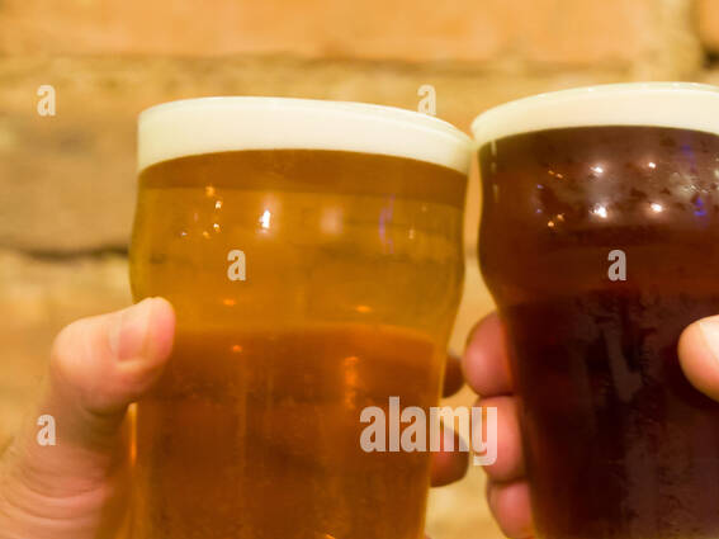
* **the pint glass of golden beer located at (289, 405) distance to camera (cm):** 52
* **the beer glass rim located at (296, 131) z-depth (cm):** 52
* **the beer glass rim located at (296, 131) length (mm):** 80
